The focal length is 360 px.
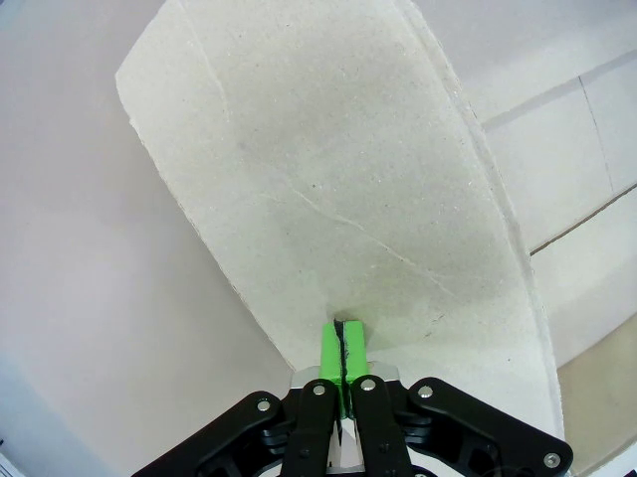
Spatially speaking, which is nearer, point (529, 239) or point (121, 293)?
point (529, 239)

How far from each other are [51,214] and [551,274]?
37.4 centimetres

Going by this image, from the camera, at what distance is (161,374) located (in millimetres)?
264

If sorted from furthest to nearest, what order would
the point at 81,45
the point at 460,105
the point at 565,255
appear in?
the point at 565,255, the point at 81,45, the point at 460,105

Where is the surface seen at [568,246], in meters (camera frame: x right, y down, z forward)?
(0.180, 0.003, 0.213)

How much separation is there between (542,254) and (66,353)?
403mm

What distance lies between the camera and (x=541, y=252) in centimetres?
21.5

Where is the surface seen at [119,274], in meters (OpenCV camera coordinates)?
(-0.143, 0.023, 0.235)

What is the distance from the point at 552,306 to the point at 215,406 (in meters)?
0.281

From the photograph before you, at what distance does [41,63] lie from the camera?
18.2cm

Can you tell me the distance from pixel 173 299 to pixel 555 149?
0.917 ft

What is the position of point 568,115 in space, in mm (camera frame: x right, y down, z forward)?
(165, -84, 184)

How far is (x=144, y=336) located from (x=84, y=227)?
0.095m

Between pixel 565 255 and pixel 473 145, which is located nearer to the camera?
pixel 473 145

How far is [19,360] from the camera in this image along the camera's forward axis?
27.8 cm

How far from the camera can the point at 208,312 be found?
0.241 meters

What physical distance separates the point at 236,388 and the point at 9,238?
237 mm

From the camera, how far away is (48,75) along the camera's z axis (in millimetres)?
186

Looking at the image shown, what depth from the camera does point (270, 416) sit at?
0.089 metres

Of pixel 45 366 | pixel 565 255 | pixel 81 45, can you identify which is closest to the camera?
pixel 81 45

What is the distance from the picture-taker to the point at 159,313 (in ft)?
0.798

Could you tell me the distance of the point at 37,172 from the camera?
21.0cm

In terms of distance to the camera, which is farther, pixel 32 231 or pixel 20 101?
pixel 32 231
